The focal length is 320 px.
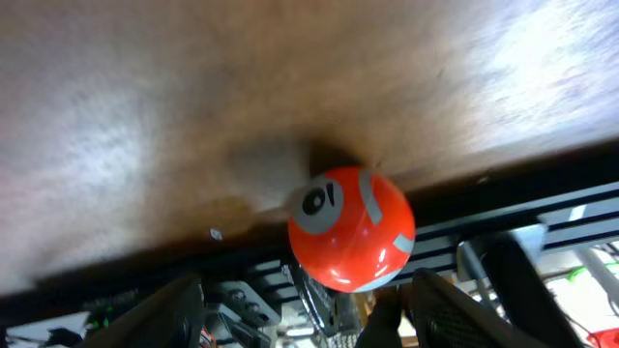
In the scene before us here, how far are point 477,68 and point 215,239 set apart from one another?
6.83 inches

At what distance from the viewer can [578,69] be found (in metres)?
0.131

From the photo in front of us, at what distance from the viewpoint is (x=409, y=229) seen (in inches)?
5.14

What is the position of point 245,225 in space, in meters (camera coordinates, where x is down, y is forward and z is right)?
(0.032, 0.195, -0.041)

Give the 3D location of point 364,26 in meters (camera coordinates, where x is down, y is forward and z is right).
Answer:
(-0.056, 0.117, 0.020)

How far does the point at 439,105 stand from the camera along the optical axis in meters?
0.142

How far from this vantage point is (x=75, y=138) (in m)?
0.148

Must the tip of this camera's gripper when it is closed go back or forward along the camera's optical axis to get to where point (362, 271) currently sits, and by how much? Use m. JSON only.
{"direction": "forward", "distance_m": 0.030}

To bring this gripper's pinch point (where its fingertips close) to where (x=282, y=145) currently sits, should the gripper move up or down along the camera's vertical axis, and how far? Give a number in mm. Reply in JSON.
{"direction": "up", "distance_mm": 48}

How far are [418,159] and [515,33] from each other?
6.7cm

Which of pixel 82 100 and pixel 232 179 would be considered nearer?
pixel 82 100

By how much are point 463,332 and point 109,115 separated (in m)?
0.156

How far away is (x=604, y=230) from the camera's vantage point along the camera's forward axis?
17.7 centimetres

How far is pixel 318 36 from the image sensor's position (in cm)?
11.9

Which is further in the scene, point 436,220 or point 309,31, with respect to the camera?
point 436,220

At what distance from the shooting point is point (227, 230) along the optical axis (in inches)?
7.78

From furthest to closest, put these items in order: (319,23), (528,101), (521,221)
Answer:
(521,221) → (528,101) → (319,23)

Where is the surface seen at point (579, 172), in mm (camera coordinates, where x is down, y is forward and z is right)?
(-1, 162, 140)

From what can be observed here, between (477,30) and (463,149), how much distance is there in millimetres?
60

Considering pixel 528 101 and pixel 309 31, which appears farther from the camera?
pixel 528 101

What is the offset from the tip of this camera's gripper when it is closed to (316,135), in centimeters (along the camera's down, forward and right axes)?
(-5.2, 5.6, 0.3)

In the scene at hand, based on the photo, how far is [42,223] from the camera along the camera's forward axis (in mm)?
189

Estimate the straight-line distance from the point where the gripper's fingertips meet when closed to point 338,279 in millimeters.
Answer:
37

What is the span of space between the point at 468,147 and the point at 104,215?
0.208 m

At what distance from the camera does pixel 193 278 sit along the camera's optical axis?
0.091m

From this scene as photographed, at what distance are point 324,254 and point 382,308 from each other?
1069 millimetres

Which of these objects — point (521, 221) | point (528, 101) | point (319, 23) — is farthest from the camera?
point (521, 221)
